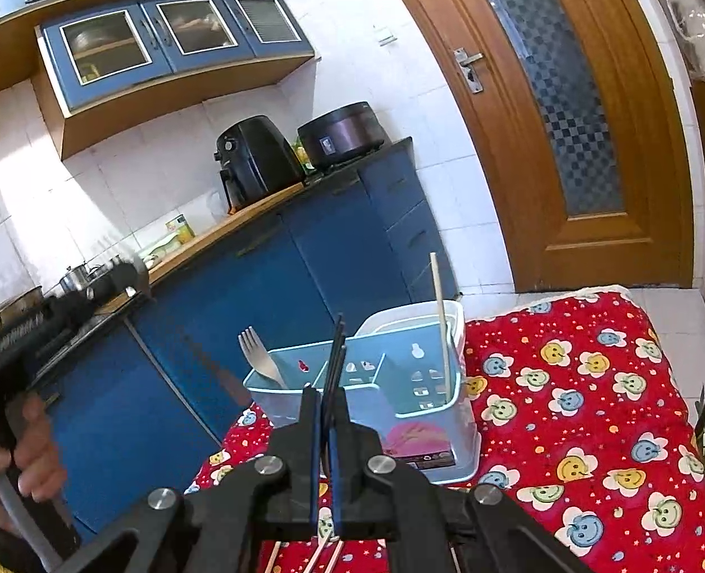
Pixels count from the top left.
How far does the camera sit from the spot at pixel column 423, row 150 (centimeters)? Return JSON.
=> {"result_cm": 137}
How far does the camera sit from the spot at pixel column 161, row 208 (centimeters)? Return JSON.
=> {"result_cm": 109}
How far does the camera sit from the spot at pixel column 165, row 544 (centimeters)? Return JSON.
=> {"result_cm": 5}
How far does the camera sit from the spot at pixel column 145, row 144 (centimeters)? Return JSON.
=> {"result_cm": 104}
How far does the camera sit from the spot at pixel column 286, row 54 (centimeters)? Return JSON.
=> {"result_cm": 118}
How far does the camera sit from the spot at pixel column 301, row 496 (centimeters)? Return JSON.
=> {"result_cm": 7}
